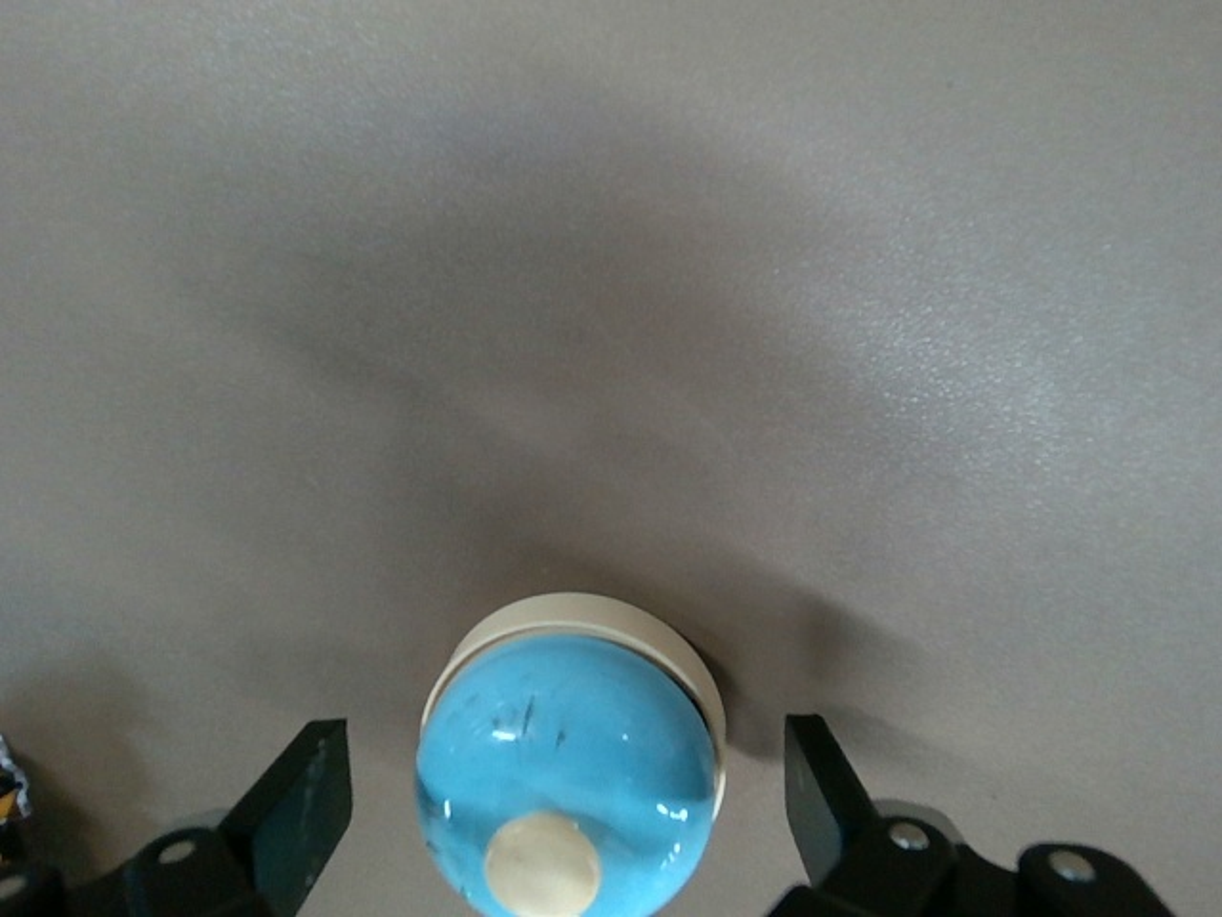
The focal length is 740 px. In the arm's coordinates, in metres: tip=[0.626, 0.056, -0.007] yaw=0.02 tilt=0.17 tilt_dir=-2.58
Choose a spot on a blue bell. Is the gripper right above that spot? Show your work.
Blue bell: at (571, 765)
Spot straight below the gripper: (566, 730)
Error right in the image: about 0.008 m
Error up in the image: about 0.015 m, after correcting for the viewing angle (in raw pixels, the point is below the landing spot)
Image right, in the arm's axes = (cos(yaw), sin(yaw)) = (cos(0.02), sin(0.02)) = (1.000, 0.020)
Image up, in the arm's axes = (-sin(yaw), cos(yaw)) = (-0.020, 1.000)
Move = error right * image right + error up * image up = 0.008 * (1.000, 0.020) + 0.015 * (-0.020, 1.000) = (0.008, 0.015) m
New position = tip + move = (0.626, 0.056) + (0.008, 0.015) = (0.634, 0.071) m
Length of the move = sqrt(0.008^2 + 0.015^2) = 0.017 m
Lined up (within 0.02 m)? 0.017 < 0.02, so yes
